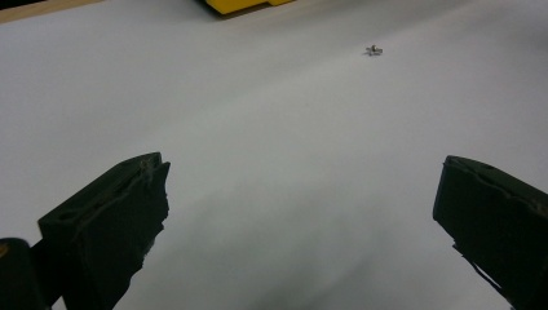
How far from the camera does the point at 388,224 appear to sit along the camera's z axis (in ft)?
0.541

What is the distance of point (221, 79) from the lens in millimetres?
246

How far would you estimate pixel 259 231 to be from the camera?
0.161 meters

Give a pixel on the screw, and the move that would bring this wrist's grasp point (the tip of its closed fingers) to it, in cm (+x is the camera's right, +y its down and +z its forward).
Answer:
[374,51], offset (8.9, -11.0, 16.2)

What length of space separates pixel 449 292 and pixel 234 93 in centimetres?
19.5

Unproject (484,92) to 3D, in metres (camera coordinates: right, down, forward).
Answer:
(0.181, -0.054, 0.241)

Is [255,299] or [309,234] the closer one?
[255,299]

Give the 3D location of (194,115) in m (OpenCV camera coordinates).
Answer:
(-0.062, -0.031, 0.218)

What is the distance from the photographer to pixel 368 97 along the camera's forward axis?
0.233m

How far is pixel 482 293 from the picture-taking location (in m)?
0.142

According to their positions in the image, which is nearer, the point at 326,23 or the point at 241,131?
the point at 241,131

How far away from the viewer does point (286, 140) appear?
0.668ft

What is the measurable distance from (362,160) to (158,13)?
28.2 cm

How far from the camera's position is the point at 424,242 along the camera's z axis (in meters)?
0.158

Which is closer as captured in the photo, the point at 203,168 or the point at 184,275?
the point at 184,275

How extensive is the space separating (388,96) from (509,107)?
9.9 cm

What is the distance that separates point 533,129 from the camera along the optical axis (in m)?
0.215
